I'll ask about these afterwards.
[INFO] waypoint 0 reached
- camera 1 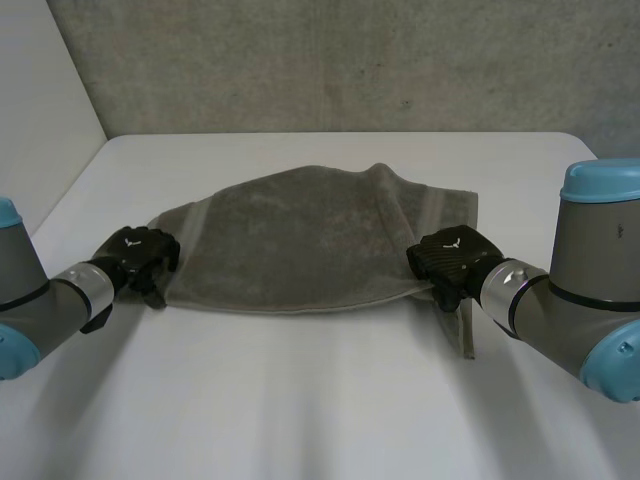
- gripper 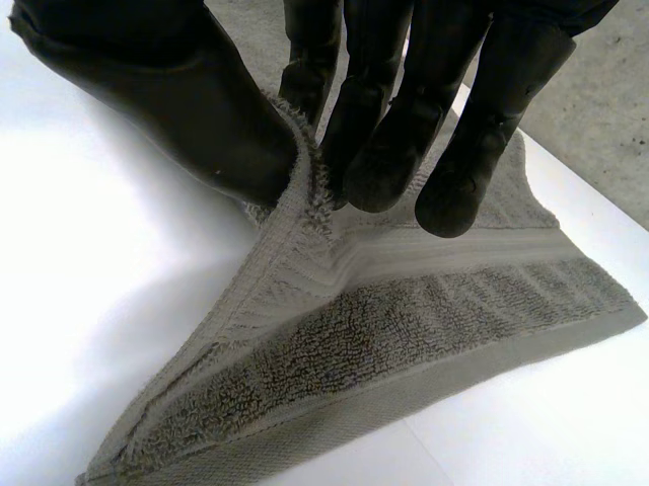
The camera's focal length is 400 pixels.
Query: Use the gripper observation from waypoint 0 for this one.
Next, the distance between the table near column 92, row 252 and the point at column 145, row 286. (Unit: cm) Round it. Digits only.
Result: 3
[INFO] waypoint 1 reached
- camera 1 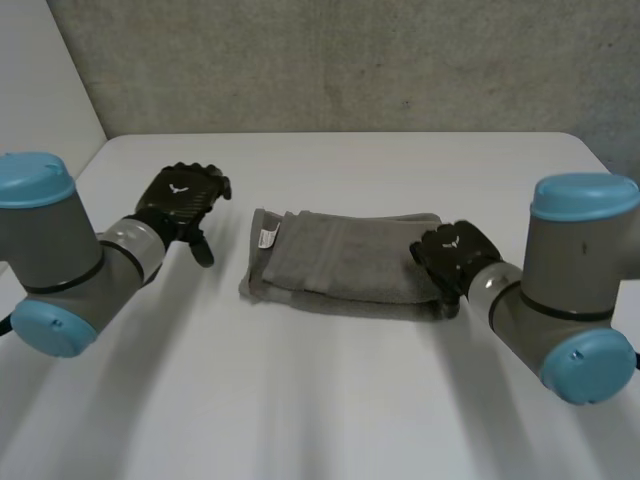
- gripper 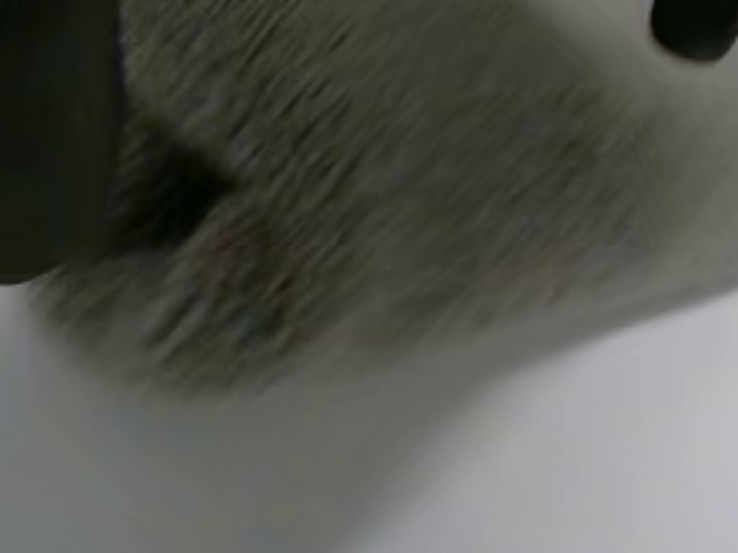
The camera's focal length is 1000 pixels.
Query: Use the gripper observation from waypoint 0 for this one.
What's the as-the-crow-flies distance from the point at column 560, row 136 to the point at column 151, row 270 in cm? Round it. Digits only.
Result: 60
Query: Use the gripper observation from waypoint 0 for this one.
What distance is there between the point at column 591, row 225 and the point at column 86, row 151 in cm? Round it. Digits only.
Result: 52
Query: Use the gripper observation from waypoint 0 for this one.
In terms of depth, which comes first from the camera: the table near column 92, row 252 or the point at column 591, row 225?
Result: table near column 92, row 252
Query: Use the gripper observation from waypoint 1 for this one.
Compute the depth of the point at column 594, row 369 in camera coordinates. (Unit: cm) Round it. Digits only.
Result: 25
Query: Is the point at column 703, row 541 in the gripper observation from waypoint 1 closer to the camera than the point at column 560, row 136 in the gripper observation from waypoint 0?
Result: yes
